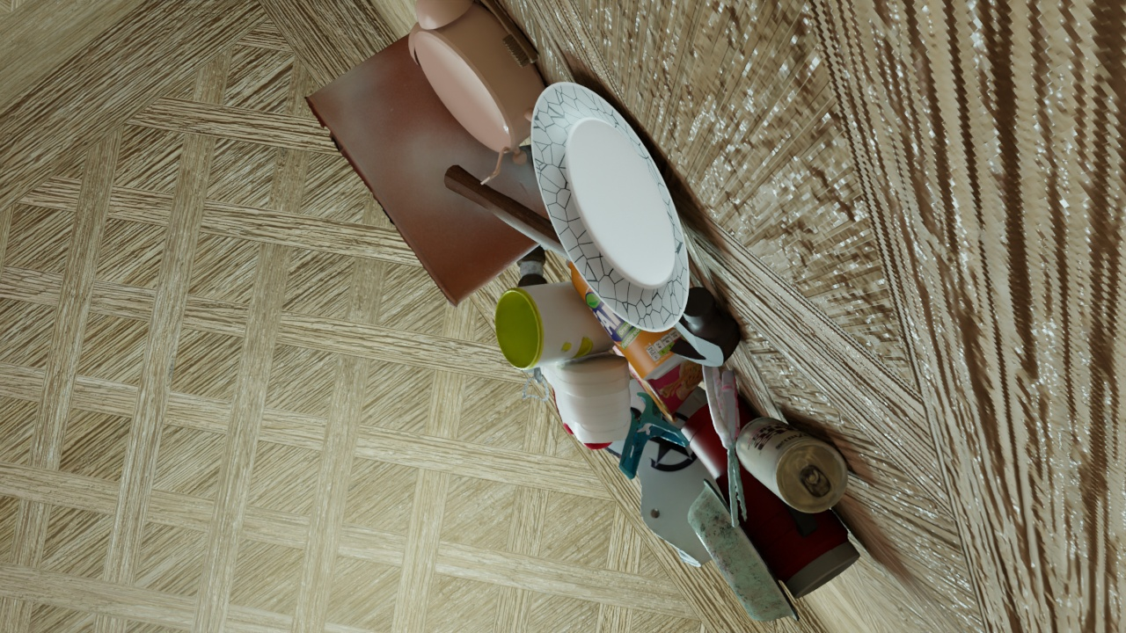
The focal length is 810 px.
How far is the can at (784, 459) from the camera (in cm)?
64.8
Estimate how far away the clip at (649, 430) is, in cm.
88.1
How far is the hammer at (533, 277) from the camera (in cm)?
105.1
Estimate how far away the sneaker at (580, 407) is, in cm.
90.2
